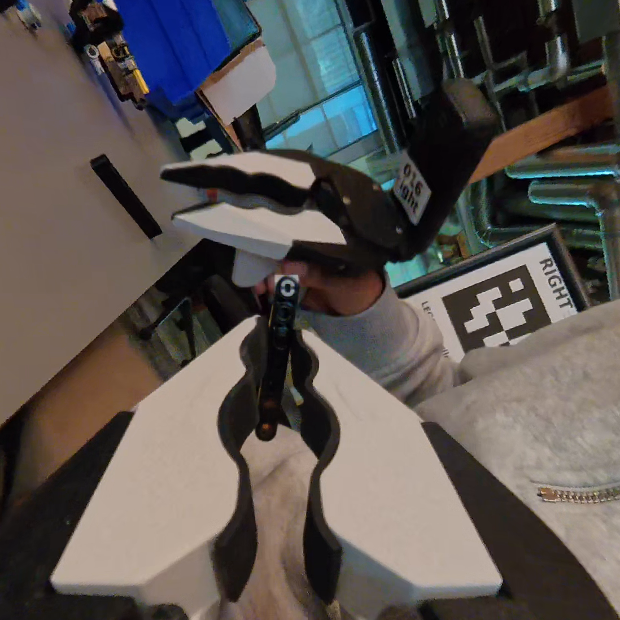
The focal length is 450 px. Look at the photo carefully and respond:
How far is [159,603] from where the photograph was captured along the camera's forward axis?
0.056 m

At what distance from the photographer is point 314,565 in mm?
75

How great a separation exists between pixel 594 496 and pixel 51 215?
9.64 inches

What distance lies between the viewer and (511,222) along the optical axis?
4.193 meters

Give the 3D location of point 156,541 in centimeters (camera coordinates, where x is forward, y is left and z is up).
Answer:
(6.4, 2.4, -3.6)

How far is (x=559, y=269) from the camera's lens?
81.0 cm

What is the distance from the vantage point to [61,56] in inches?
10.97

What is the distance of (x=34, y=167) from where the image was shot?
171 millimetres

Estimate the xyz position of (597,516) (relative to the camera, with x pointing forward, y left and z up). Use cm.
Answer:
(18.1, -11.8, -8.7)

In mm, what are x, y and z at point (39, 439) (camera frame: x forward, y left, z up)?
(161, 102, -50)

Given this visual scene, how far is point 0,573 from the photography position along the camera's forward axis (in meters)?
0.058

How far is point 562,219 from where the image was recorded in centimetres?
354.9

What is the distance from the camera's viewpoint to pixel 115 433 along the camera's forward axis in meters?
0.086
